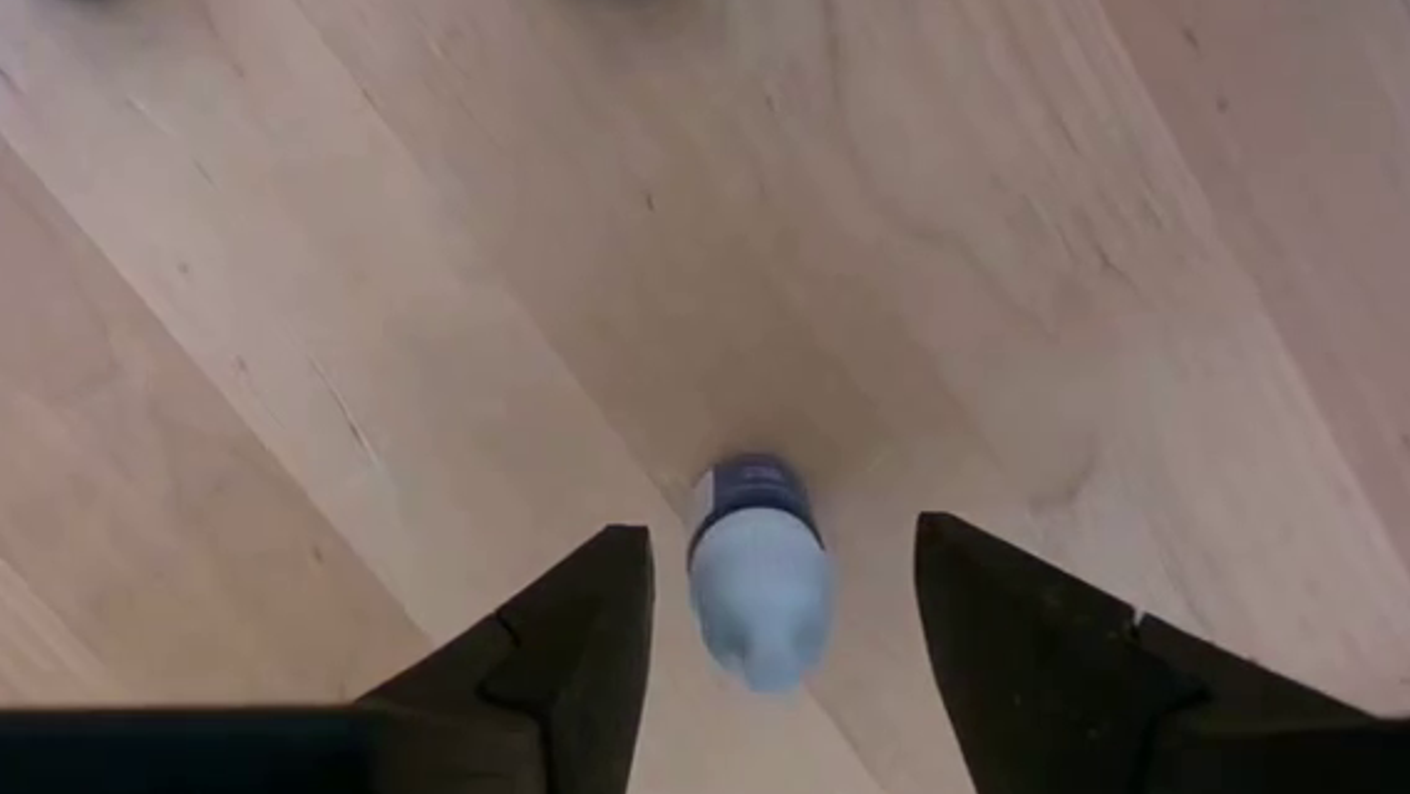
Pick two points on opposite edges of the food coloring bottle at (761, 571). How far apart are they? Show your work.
Real size ≈ 1.8 cm
Opposite edges: (688, 571), (835, 571)
Apparent size = 835 − 688 = 147 px
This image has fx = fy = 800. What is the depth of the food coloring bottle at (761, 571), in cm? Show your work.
Depth = focal length × real size ÷ apparent size = 800 × 1.8 ÷ 147 = 9.8 cm
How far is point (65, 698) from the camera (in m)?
0.135
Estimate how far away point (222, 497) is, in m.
0.127
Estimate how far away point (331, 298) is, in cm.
12.1
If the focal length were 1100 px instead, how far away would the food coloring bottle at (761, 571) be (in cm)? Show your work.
Depth = focal length × real size ÷ apparent size = 1100 × 1.8 ÷ 147 = 13.5 cm
